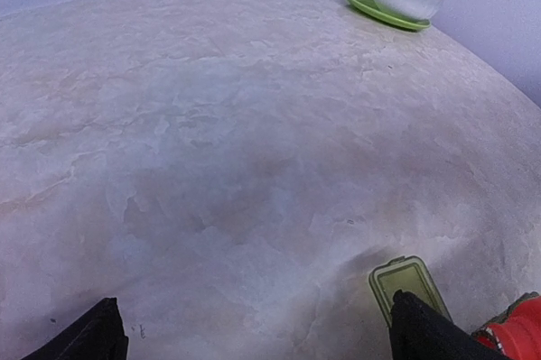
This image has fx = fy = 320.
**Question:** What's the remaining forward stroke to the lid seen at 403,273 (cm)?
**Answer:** 1.8 cm

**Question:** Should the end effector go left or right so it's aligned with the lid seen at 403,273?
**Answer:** Right

